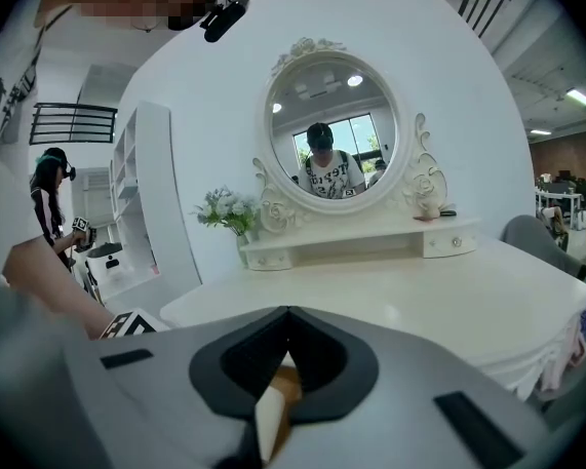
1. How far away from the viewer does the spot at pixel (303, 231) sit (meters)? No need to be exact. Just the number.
0.54
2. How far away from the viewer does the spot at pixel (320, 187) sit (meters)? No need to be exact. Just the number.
0.50
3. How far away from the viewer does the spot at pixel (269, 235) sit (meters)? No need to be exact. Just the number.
0.58
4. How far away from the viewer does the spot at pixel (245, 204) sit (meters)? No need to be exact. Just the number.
0.52
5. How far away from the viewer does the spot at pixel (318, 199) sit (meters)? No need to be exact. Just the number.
0.49
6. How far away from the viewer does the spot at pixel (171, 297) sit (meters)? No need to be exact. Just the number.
0.71
